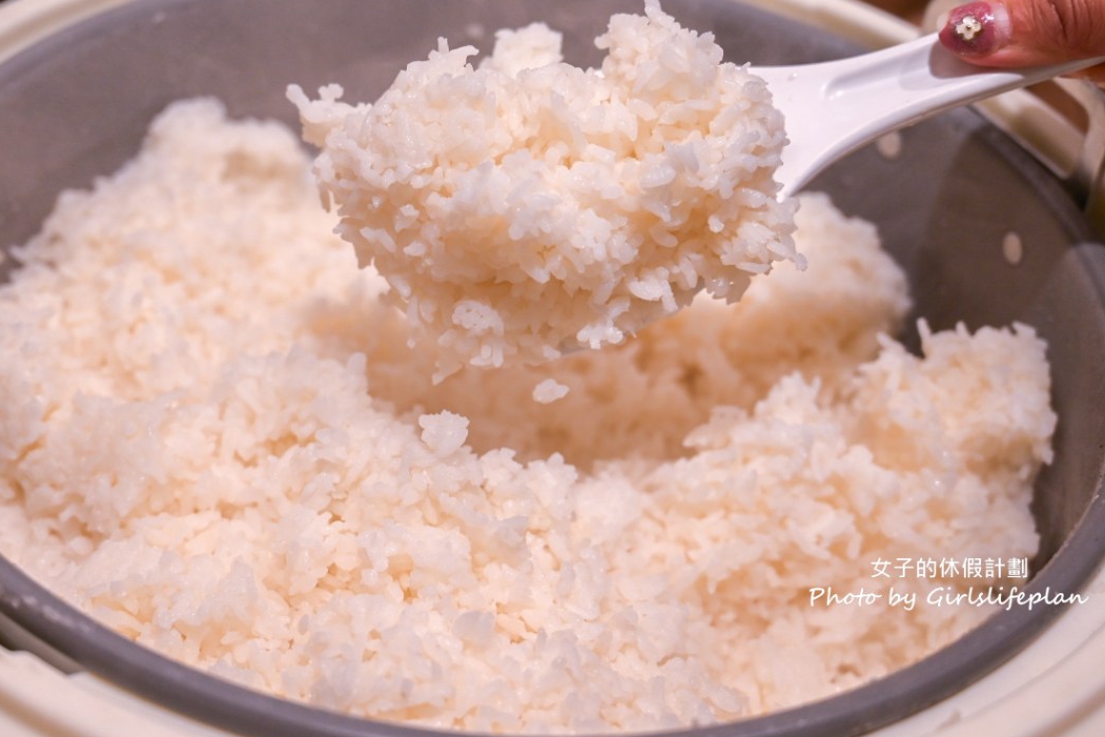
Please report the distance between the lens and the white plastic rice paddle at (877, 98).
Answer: About 17.7 in from the camera.
